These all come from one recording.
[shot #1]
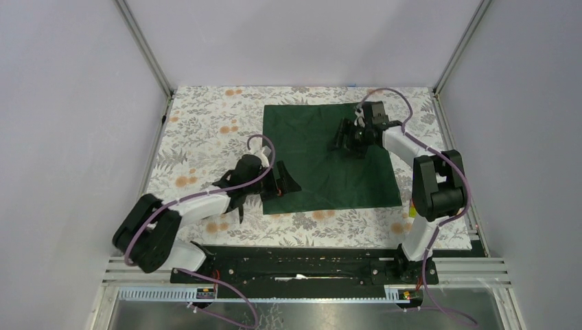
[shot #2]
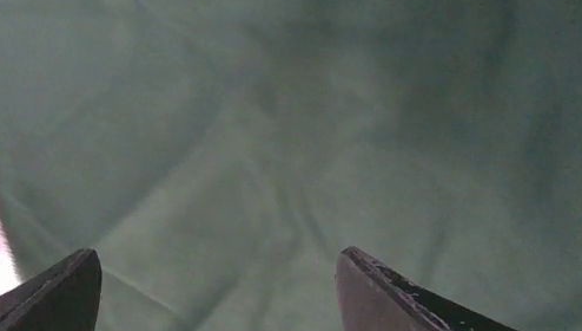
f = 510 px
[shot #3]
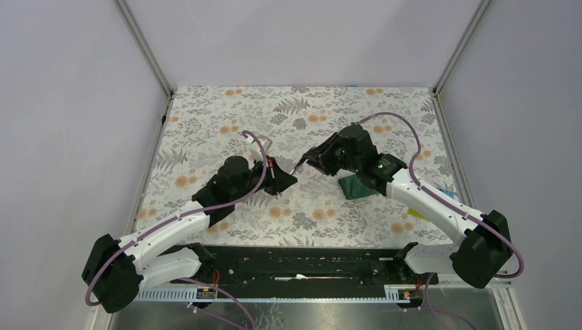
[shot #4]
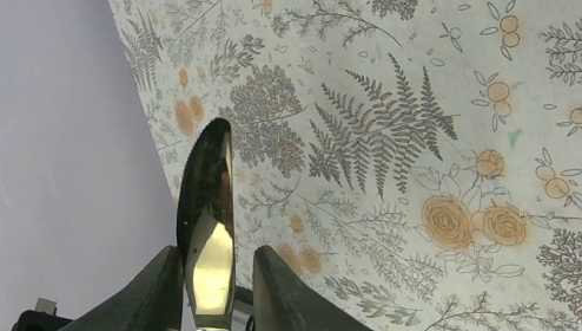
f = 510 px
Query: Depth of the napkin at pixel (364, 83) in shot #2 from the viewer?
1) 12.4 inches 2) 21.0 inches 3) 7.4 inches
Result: 3
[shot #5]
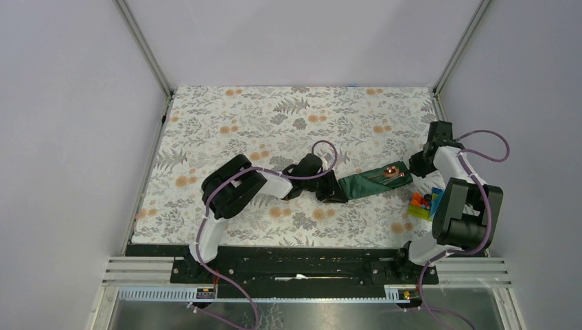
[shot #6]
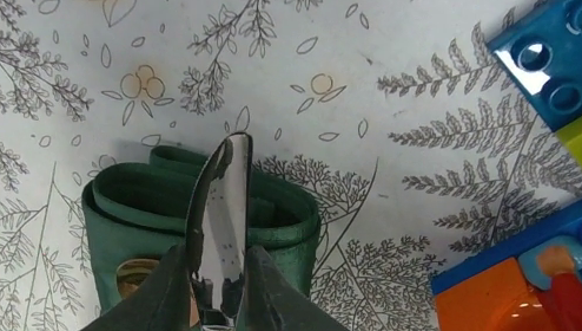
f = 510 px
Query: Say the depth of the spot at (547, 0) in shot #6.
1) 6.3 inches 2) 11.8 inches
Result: 1
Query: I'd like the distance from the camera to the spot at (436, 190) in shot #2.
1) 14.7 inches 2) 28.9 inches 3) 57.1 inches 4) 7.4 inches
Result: 4
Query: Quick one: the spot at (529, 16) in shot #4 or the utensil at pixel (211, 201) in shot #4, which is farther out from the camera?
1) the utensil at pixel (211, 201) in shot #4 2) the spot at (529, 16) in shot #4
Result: 2
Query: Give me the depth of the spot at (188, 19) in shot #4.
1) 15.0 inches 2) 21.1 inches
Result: 2
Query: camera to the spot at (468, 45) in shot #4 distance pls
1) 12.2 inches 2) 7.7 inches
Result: 1
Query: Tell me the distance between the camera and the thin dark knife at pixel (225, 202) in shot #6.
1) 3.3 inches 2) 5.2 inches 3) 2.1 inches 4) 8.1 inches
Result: 2
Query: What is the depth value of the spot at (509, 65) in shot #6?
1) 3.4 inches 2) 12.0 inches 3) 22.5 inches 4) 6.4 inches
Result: 4
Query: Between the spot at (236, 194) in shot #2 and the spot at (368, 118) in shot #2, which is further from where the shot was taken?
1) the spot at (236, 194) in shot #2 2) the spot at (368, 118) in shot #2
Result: 1
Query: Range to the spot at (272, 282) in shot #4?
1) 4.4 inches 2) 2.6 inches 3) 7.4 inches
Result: 1
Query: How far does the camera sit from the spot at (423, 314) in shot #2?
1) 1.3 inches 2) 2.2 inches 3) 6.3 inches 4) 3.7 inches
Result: 4
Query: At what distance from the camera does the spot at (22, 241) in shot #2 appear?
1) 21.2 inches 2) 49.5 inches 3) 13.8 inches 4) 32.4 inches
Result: 3
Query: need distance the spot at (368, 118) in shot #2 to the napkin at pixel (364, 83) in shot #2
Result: 0.5 inches
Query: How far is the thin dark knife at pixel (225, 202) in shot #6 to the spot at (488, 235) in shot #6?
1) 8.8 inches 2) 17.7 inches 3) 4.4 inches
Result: 3
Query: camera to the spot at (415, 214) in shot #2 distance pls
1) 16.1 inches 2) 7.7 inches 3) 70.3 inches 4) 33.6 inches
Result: 2
